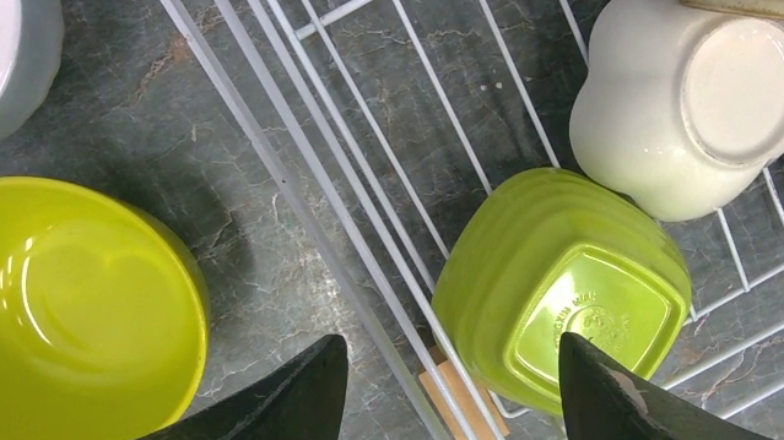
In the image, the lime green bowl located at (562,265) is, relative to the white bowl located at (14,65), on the right.
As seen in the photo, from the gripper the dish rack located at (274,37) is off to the left.
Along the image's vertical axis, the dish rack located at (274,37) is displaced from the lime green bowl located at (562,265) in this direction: up.
